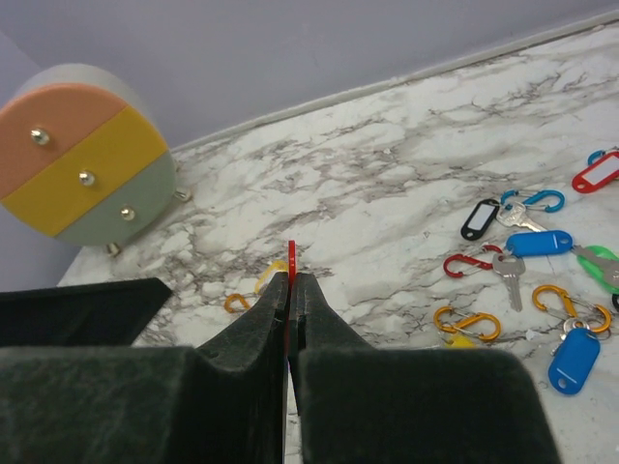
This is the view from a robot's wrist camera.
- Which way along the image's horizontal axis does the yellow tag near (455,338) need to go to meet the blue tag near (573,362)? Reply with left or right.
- right
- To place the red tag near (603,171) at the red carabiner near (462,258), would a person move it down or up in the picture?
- down
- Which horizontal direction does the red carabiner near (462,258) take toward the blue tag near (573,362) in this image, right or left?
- right
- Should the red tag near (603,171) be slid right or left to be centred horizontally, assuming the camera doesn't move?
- left
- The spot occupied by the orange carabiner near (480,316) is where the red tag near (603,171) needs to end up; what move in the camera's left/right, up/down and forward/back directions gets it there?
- left 120 millimeters, then down 121 millimeters, then back 26 millimeters
